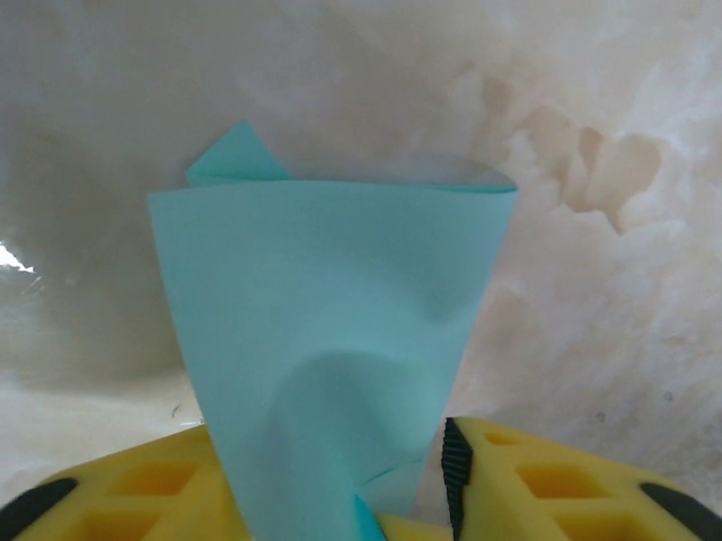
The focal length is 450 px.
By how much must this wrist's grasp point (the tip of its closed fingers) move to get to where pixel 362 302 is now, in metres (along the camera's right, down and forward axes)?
(0.001, -0.028, 0.004)

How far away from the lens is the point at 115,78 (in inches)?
2.72

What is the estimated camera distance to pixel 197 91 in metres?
0.07

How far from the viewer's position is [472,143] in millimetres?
102

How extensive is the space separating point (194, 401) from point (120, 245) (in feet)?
0.14

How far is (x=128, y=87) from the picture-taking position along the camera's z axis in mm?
70

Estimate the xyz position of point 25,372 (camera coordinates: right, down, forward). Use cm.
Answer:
(-6.5, 1.9, 8.6)

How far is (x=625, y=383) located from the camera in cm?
19.9

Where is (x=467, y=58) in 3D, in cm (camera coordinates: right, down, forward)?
(2.4, -4.5, 9.1)

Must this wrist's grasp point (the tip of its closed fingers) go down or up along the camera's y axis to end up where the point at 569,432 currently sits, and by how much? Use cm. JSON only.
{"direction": "down", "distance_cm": 3.7}

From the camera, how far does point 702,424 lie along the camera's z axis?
0.895 ft

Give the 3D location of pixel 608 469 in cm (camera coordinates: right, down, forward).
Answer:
(3.9, 3.0, 6.8)

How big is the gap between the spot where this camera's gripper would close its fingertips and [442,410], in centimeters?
6.2

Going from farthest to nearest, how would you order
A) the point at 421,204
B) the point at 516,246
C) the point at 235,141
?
the point at 516,246 → the point at 421,204 → the point at 235,141

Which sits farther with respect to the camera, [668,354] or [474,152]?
[668,354]

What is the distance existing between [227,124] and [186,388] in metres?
0.06

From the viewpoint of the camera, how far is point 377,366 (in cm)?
10.6

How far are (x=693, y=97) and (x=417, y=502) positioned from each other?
6.49 inches

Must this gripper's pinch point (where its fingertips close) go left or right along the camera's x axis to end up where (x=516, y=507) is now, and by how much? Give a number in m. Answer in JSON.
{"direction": "right", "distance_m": 0.021}

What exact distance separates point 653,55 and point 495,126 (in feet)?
0.16

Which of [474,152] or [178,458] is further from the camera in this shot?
[474,152]

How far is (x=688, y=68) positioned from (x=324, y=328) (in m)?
0.12

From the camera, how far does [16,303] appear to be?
79 mm

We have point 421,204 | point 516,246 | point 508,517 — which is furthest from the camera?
point 516,246

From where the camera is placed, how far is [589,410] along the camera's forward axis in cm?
19.7

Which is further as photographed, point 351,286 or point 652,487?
point 351,286

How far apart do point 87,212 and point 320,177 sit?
0.04m
